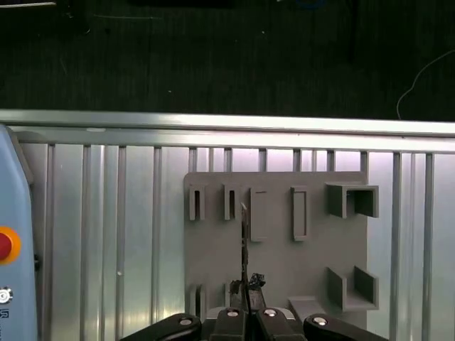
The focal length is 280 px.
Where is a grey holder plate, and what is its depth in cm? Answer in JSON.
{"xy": [307, 245], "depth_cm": 31.6}
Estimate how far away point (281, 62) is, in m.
1.129
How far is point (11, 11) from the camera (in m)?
1.072
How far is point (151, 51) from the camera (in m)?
1.104
